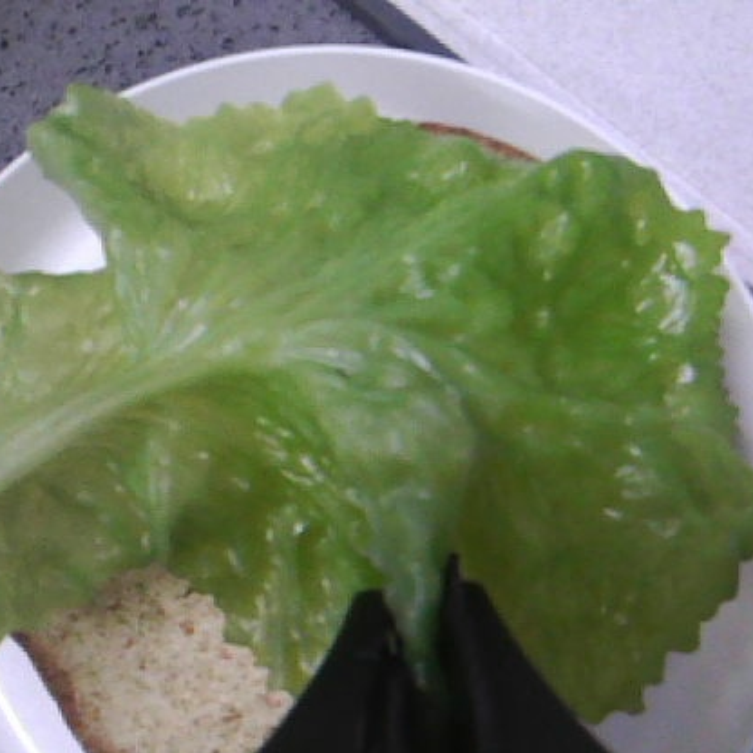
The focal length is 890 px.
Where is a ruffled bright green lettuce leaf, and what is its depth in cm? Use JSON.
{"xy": [364, 348], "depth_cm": 12.1}
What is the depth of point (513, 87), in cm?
18.2
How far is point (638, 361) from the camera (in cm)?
14.2
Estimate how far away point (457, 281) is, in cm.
13.1
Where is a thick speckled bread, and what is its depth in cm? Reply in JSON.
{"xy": [167, 705], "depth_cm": 16.2}
